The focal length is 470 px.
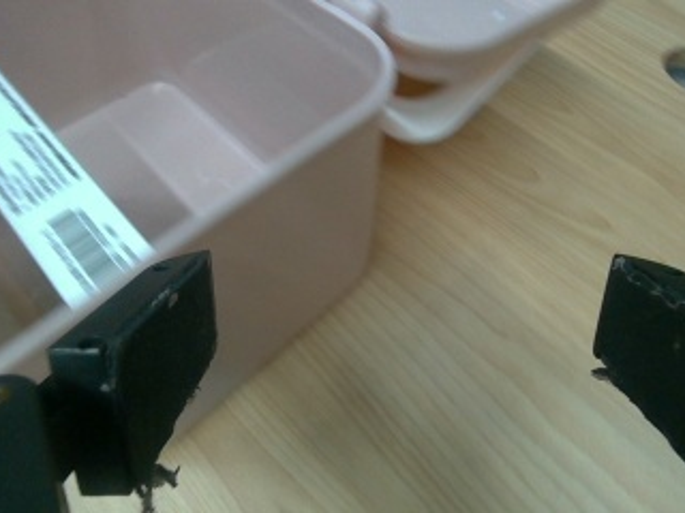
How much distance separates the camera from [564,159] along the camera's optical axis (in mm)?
278

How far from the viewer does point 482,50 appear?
0.530 feet

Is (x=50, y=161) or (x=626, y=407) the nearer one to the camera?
(x=50, y=161)

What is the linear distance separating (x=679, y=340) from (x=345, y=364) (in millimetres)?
161

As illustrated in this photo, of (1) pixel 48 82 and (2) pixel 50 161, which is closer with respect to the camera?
(2) pixel 50 161

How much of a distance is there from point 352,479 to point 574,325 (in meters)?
0.131

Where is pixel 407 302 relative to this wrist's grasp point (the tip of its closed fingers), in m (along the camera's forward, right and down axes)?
(0.123, 0.021, 0.015)

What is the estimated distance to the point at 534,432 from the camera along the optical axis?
204mm

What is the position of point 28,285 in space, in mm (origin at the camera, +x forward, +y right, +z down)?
(237, -157, 15)

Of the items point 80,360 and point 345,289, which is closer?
point 80,360

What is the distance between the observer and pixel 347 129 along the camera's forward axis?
0.139 m

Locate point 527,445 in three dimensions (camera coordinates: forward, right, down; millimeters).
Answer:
(202, 82, 84)

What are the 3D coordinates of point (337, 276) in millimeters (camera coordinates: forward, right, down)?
(212, -2, 9)

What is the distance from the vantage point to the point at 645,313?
0.259 ft

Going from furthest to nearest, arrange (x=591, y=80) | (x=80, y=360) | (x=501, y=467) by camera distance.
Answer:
(x=591, y=80) > (x=501, y=467) > (x=80, y=360)

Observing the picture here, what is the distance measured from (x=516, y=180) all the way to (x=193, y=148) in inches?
7.62

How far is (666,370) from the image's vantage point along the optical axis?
0.075 meters

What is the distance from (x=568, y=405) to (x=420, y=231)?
11.2 cm

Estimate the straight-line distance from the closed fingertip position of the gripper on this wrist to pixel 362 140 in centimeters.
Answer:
5.9

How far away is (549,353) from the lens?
0.725 ft

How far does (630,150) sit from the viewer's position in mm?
281

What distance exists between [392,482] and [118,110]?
0.269 m

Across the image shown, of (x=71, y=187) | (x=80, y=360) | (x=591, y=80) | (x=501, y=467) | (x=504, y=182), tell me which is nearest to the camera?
(x=80, y=360)

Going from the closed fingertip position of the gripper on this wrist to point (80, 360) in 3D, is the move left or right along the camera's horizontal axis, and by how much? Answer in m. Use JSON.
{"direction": "left", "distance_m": 0.048}

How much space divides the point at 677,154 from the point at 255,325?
0.899 ft

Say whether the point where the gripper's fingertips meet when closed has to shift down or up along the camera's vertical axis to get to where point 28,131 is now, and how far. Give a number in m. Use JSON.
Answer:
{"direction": "up", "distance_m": 0.054}

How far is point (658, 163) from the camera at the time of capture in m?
0.276
